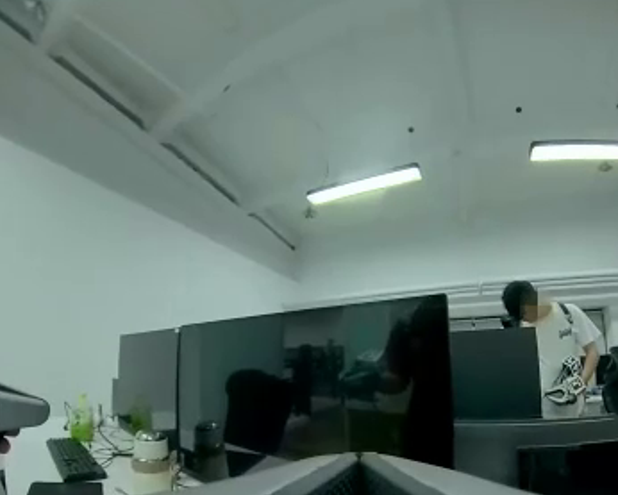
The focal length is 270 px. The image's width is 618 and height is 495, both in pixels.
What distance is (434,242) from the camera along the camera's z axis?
333.6 centimetres

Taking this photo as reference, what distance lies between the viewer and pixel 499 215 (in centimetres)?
297.6

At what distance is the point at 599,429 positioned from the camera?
8.72 inches

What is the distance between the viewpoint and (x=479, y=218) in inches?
122.27

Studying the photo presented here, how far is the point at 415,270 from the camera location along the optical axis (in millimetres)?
3343

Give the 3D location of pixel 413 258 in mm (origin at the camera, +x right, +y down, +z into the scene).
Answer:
(1373, 104, 3428)

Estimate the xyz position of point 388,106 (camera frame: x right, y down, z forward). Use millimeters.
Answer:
(706, -1388, 2510)

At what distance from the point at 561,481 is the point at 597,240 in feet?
11.712

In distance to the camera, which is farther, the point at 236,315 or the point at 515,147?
the point at 236,315

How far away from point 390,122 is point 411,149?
1.183ft

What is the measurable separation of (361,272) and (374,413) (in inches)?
140.15

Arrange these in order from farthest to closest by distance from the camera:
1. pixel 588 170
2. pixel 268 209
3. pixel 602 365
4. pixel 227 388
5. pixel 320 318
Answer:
pixel 268 209 > pixel 588 170 > pixel 602 365 > pixel 227 388 > pixel 320 318

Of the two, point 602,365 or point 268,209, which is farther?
point 268,209

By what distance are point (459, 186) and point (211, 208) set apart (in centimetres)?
295.4

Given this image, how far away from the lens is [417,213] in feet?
11.921

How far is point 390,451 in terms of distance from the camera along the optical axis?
10.80 inches

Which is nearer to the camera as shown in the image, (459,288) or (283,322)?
(283,322)

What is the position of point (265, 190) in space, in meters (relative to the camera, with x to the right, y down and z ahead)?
(-0.591, -0.775, 3.782)

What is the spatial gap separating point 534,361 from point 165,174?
3.452m

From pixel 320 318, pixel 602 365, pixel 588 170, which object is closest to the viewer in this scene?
pixel 320 318

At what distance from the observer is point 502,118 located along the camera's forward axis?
2247 mm

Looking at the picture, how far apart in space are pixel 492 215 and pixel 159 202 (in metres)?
3.827

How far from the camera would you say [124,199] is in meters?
2.421
